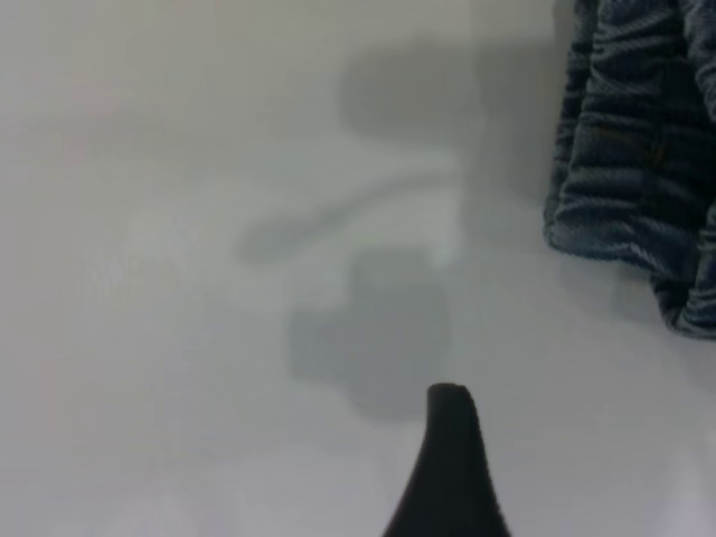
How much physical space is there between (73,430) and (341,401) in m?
0.076

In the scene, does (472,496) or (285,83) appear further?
(285,83)

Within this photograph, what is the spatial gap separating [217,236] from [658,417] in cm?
12.4

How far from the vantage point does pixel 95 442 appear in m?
0.192

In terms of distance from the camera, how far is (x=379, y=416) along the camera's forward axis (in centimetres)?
18.3

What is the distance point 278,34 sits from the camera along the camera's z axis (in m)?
0.184

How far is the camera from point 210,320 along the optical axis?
187 millimetres

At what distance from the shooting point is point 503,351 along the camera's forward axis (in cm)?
17.8

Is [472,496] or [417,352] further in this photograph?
[417,352]

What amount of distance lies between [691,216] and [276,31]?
114 mm

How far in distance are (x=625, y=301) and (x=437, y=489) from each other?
0.343ft

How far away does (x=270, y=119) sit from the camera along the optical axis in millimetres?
185

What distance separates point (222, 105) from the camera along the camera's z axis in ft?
0.611

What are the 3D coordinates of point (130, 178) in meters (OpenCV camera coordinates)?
(-0.065, -0.027, 0.189)

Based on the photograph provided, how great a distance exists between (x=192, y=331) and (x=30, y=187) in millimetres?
61

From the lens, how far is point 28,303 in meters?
0.193

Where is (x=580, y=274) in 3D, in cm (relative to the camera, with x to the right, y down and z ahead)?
(5.5, 0.0, 17.6)

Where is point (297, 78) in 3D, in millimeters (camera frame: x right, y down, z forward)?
(-18, -53, 184)

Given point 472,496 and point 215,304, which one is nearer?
point 472,496

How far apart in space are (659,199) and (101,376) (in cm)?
15.0

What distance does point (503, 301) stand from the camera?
0.178 meters
